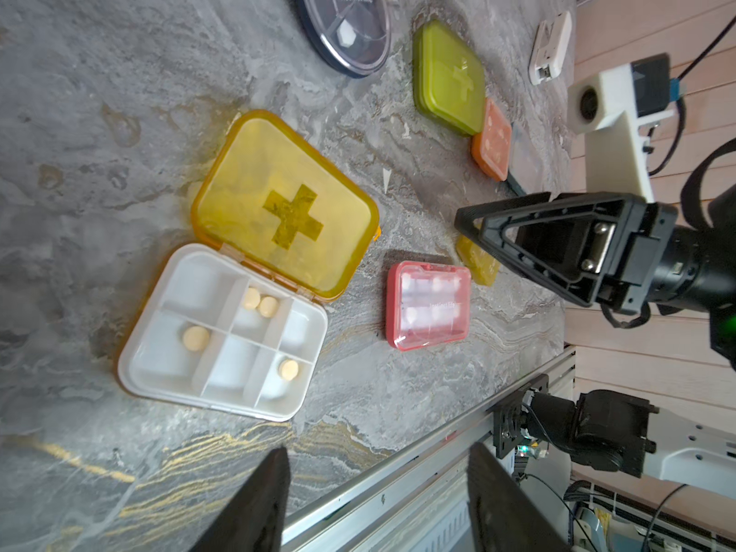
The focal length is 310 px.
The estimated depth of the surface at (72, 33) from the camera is 13cm.
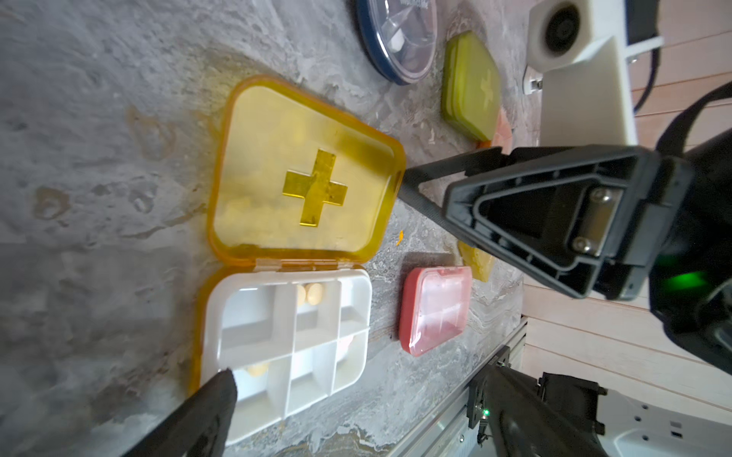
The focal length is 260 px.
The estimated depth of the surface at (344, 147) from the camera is 15cm.
